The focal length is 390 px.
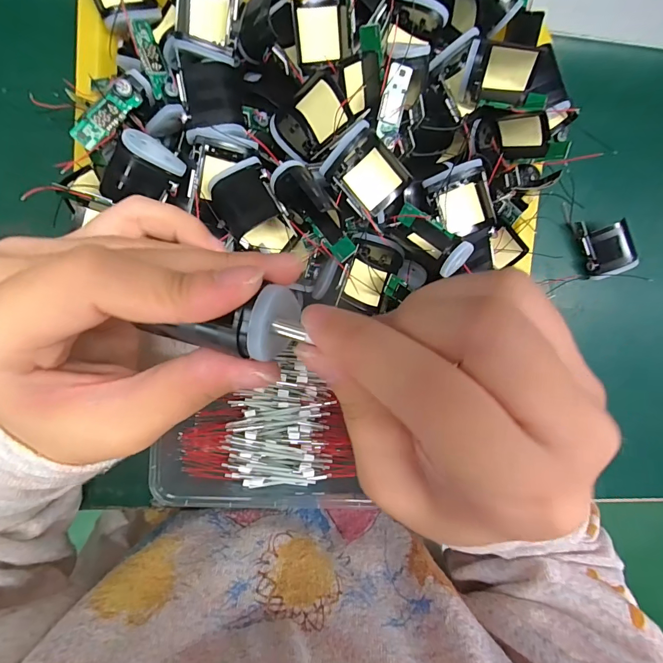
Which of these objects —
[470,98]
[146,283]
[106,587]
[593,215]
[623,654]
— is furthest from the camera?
[593,215]

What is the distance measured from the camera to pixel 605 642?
189 millimetres

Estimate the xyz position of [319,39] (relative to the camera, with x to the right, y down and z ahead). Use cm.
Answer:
(-0.7, -17.5, 23.1)

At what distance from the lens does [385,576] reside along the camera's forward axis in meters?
0.237

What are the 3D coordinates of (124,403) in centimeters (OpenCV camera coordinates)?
(-6.1, 2.1, 11.4)

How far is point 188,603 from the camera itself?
208 mm

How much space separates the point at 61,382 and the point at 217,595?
0.177m

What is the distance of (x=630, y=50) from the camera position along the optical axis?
1.070 ft

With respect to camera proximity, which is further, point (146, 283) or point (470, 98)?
point (470, 98)

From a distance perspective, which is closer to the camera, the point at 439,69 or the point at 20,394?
the point at 20,394

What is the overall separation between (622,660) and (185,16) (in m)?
0.417

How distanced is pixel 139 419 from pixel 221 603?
16.1 centimetres

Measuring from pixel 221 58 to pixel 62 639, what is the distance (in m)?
0.324

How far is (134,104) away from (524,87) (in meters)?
0.232

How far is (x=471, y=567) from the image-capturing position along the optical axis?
24.4 centimetres

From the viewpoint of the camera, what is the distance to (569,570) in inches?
8.47

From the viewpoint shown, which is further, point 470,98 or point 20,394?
point 470,98

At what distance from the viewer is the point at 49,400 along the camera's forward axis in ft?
0.346

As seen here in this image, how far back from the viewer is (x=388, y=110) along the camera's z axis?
0.723 feet

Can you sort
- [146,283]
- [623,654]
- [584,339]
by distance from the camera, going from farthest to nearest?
[584,339]
[623,654]
[146,283]

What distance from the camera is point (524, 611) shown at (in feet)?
0.689

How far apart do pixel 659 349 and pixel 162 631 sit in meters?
0.454

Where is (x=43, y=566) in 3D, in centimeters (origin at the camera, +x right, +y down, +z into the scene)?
(-19.3, 15.8, 25.9)
